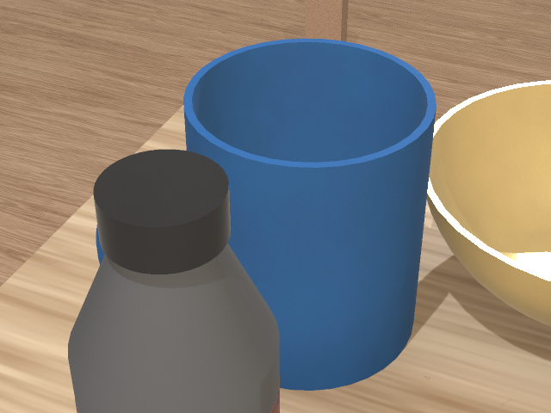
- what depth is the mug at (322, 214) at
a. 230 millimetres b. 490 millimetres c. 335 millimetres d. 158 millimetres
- c
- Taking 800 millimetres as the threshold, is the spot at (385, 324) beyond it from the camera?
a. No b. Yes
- a
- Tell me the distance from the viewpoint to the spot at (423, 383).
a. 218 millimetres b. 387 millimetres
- b
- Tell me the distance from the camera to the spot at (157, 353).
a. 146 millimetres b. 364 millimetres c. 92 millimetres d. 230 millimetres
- d
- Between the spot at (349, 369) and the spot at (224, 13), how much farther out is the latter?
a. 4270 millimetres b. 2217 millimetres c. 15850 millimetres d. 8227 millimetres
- b
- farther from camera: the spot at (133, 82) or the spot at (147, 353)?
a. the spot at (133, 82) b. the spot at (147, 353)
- a
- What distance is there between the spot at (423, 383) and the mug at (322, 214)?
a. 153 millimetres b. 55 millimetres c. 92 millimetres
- c
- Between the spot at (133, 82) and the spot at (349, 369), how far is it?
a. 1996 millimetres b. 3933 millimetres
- a
